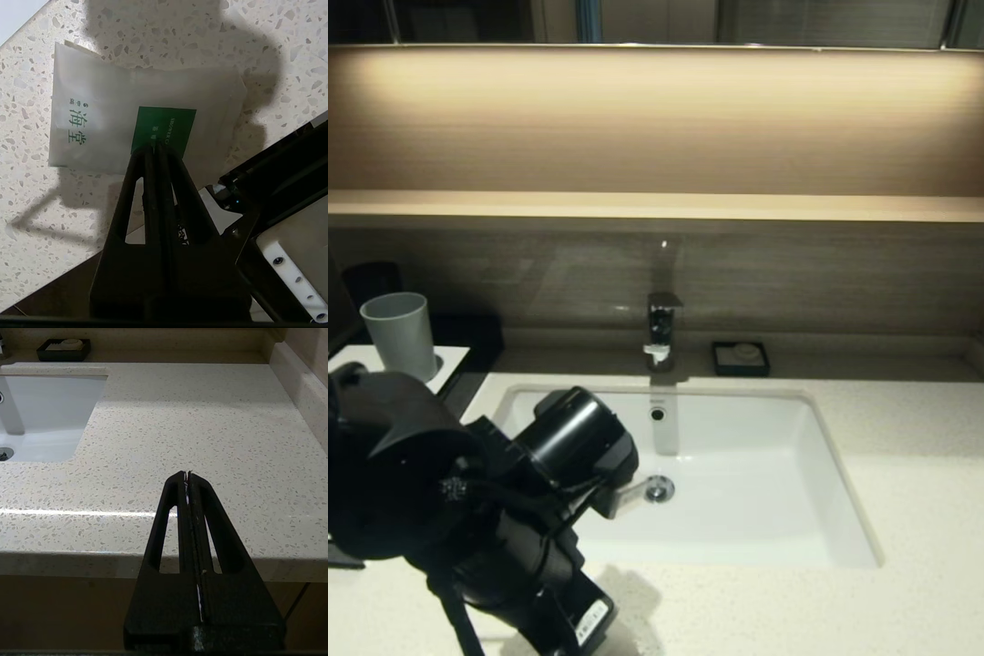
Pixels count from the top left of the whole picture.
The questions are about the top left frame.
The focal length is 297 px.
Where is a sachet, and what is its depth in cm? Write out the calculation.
Location: (111, 123)
Edges: (51, 103), (233, 128)
Size in the image = sqrt((233 - 51)^2 + (128 - 103)^2) = 184 px
Real size ≈ 9.4 cm
Depth = focal length * real size / size in the image = 297 * 9.4 / 184 = 15.2 cm
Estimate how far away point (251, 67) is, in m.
0.149
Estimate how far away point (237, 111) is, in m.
0.150
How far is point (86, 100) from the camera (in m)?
0.136
